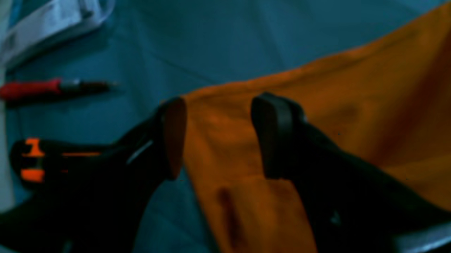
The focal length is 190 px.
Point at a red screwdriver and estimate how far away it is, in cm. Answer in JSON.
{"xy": [16, 90], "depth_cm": 19.3}
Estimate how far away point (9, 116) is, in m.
0.201
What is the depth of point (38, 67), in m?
0.212
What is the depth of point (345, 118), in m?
0.181
